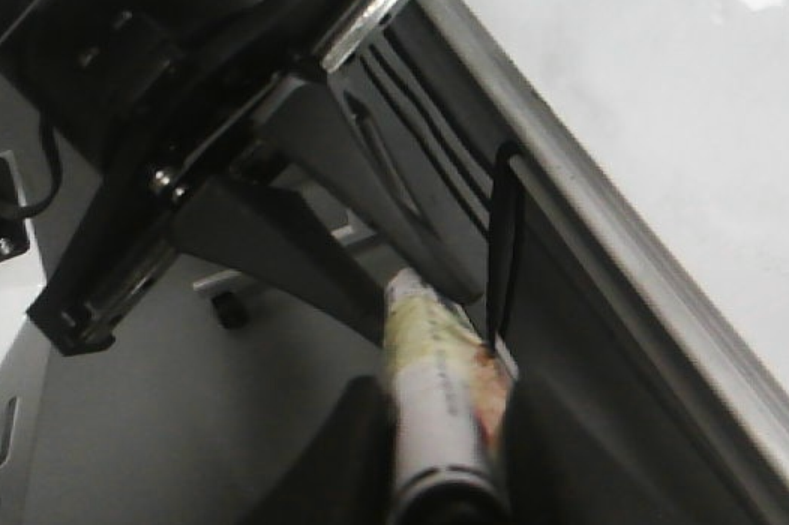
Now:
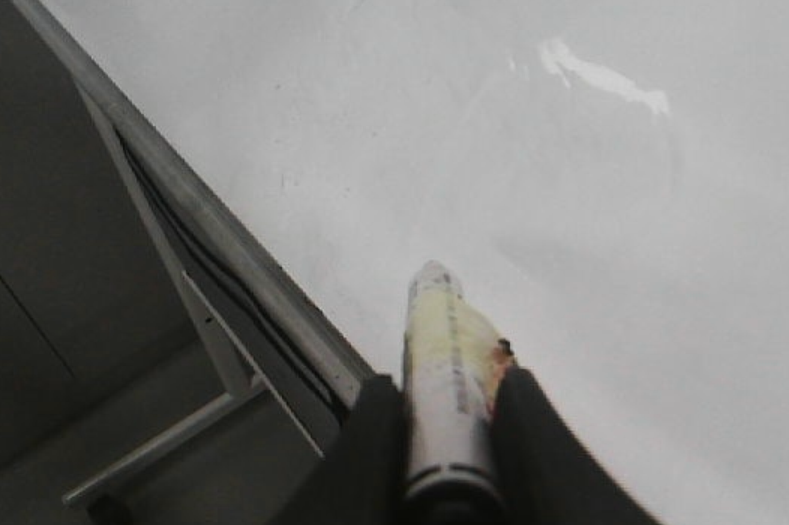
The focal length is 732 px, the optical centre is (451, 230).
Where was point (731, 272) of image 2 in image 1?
out of view
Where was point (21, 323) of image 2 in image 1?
hidden
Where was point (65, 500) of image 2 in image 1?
[195, 286]
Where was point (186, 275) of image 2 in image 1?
hidden
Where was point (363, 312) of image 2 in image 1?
[597, 110]
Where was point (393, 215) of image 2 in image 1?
[654, 15]
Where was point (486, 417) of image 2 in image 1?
on the gripper
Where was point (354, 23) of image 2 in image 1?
out of view
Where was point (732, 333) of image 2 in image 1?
out of view
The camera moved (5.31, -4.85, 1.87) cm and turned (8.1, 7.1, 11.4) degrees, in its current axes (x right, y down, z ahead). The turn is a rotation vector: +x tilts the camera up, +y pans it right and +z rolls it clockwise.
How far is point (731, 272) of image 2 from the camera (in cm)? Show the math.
Same point in image 1: out of view, so can't triangulate
Depth by eye ≈ 20.8 cm
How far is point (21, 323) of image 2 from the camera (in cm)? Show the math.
Same point in image 1: hidden, so can't triangulate
Depth by eye ≈ 108.3 cm
